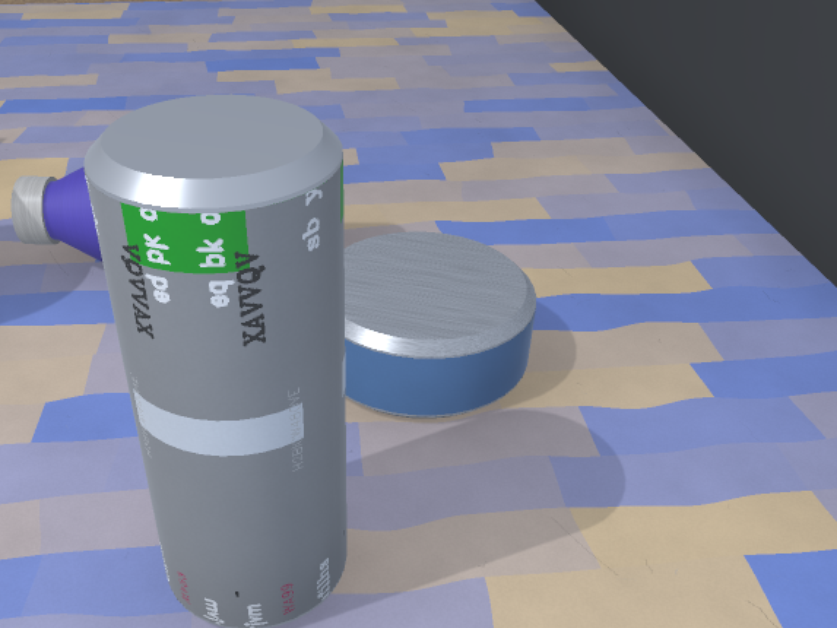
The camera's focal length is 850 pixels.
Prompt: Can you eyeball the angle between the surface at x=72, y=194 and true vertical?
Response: 42 deg

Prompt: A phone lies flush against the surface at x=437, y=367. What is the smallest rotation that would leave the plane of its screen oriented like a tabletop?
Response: 90 deg

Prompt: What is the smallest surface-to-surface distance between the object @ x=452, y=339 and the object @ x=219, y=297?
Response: 4.8 centimeters

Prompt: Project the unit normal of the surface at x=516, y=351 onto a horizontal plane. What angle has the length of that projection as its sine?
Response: 90 deg

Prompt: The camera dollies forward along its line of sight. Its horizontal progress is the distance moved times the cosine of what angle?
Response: 34 deg

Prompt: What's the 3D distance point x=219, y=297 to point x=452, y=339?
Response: 13.4 centimeters

